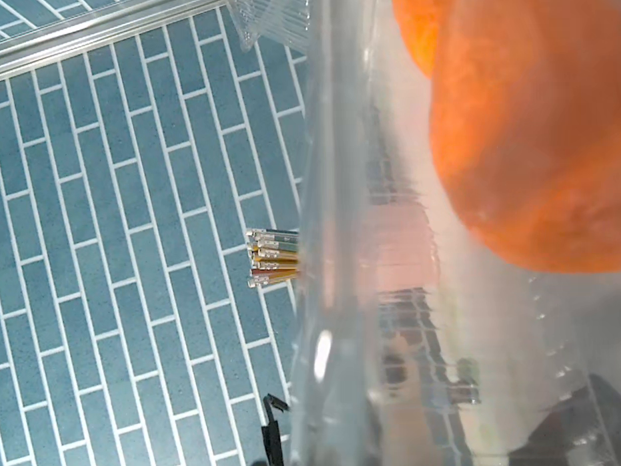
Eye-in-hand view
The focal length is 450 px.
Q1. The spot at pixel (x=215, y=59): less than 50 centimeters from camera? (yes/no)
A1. No.

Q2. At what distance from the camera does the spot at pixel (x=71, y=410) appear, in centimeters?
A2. 62.5 centimeters.

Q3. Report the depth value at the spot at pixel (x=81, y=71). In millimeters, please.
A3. 634 millimeters.

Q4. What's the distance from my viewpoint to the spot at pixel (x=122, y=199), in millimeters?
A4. 629 millimeters.

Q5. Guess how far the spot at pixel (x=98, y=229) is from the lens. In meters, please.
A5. 0.629 meters.

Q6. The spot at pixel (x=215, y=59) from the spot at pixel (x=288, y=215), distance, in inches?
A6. 9.2 inches.

